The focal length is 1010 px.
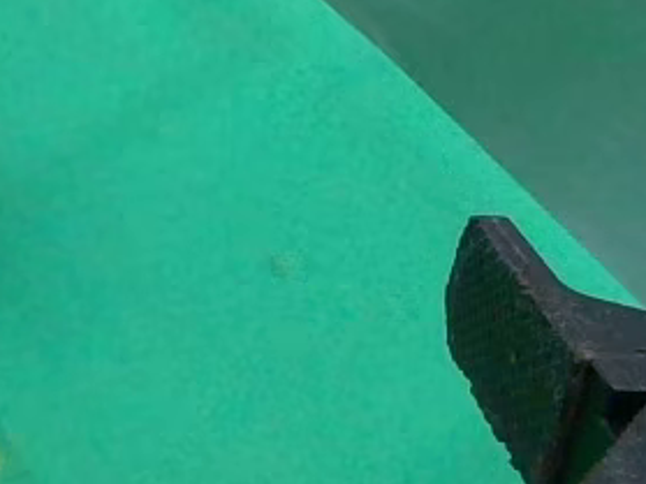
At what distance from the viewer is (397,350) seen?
55.9cm

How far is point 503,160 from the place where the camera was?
611 mm

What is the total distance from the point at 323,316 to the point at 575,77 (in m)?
0.21

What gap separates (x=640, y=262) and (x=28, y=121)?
13.98 inches

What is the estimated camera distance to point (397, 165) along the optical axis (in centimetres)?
60.4

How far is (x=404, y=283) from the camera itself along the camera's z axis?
57.4cm

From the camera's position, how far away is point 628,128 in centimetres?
62.3

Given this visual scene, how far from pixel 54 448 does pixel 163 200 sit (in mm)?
156

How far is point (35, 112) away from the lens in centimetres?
61.4

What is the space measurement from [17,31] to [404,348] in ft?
1.06

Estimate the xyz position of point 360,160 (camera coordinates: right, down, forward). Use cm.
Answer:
(1.8, -4.7, 60.4)

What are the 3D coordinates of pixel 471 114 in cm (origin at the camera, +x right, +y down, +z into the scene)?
(8.2, -7.5, 62.3)

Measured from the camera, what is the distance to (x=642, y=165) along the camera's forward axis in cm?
61.4

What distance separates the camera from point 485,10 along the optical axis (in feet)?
2.15

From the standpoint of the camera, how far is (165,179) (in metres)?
0.60

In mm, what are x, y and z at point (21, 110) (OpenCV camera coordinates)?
(-189, -83, 616)
